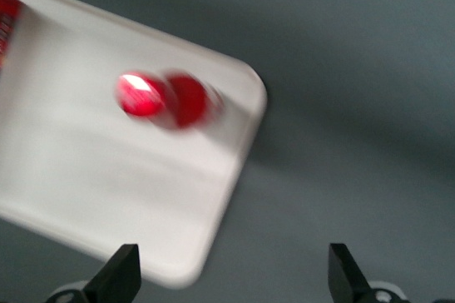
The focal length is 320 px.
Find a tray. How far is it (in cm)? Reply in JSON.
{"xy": [92, 178], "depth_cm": 38.0}
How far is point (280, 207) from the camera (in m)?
0.38
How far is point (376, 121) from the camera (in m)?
0.36
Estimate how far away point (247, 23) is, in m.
0.36
